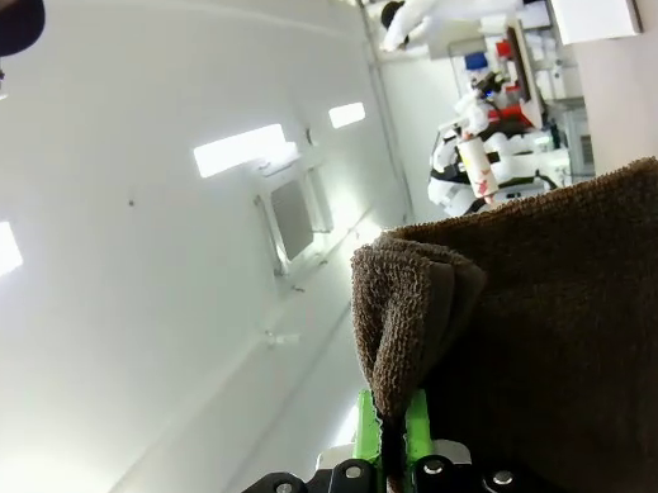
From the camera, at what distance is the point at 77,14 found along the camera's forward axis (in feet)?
5.524

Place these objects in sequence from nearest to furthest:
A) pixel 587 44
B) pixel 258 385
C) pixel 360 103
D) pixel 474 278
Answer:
pixel 474 278 < pixel 587 44 < pixel 258 385 < pixel 360 103

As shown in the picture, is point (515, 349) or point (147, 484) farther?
point (147, 484)

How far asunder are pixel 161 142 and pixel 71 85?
57.4 centimetres

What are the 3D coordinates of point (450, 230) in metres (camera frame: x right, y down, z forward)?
(0.037, -0.005, 0.136)

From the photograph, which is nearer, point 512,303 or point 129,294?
point 512,303

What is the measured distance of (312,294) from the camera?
3.342 metres

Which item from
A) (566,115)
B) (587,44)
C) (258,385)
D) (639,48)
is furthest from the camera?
(258,385)

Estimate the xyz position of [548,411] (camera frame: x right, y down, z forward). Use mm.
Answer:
(70, 51, 129)

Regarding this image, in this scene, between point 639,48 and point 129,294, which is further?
point 129,294

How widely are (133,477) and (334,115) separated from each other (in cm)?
352.6

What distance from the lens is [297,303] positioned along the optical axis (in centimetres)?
311.8

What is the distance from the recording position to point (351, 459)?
0.097m

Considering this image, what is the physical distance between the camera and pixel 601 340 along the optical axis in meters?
0.126

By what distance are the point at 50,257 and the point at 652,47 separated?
5.921 feet

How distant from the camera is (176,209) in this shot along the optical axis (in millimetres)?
2186

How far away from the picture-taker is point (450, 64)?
565.4 cm

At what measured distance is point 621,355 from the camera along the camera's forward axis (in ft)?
0.410

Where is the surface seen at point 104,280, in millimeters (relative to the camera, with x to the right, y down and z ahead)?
(-912, 130, 1728)

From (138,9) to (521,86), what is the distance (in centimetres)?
198.4

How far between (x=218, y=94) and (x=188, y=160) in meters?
0.570

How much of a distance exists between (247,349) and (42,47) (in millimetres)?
1887

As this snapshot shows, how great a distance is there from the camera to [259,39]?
3.174 m
